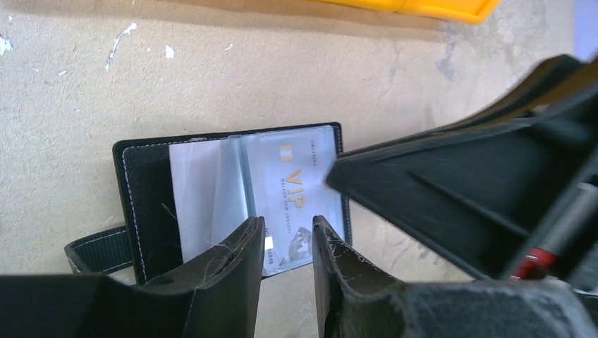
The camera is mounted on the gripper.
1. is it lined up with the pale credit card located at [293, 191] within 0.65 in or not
No
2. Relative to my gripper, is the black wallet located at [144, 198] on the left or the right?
Left
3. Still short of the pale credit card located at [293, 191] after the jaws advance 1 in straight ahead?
Yes
